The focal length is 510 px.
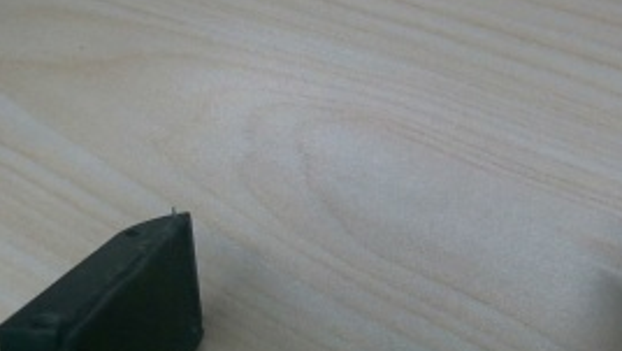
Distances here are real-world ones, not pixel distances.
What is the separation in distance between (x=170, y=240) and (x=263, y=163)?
0.142ft

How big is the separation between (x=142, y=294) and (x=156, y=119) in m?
0.067

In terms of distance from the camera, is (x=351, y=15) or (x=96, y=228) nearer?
(x=96, y=228)

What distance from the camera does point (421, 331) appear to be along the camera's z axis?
0.095 metres

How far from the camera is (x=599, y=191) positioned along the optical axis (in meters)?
0.104

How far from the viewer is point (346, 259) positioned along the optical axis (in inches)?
4.11

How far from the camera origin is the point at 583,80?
11.9 centimetres

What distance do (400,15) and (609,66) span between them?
5.6cm

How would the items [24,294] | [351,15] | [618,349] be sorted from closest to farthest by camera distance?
[618,349]
[24,294]
[351,15]

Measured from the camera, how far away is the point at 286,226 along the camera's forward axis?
11.0cm

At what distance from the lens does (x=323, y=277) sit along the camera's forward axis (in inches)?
4.05

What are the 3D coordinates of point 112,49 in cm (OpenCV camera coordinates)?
(-5.1, -3.3, 14.2)

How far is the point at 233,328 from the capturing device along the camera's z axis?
0.329 ft

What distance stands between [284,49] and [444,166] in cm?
5.3

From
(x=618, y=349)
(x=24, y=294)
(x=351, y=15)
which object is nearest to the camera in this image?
(x=618, y=349)

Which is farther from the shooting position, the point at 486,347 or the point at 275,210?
the point at 275,210

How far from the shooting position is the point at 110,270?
0.225 feet

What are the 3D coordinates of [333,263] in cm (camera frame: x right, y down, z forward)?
(0.5, 1.8, 10.4)

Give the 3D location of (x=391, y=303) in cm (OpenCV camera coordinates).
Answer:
(1.6, 2.5, 9.8)

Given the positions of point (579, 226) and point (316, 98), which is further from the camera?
point (316, 98)

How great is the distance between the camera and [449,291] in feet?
0.321

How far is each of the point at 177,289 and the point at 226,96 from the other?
62 millimetres

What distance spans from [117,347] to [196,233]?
47 mm
